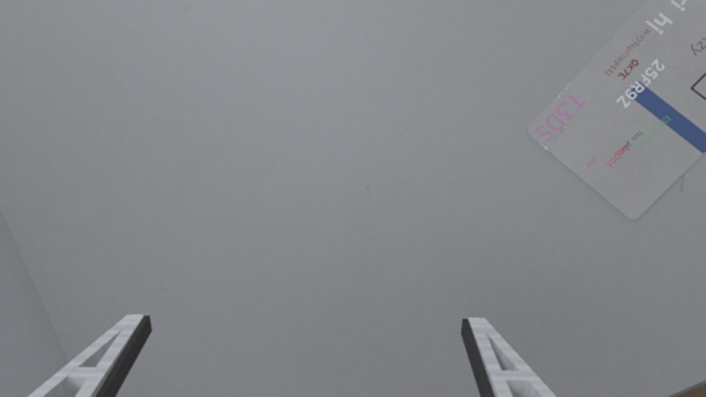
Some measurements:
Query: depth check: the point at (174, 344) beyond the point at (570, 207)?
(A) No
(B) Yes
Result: B
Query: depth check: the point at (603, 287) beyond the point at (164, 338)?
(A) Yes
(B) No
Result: B
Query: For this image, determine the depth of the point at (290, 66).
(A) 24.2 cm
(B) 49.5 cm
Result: A
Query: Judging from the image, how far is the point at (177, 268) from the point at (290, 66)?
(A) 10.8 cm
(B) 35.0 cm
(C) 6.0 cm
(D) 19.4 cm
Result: A
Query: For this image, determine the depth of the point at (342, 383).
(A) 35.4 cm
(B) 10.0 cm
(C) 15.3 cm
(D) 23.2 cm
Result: D
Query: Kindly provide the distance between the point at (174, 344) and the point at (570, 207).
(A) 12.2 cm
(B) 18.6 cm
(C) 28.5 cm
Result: B
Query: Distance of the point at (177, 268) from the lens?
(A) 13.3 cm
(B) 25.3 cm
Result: B
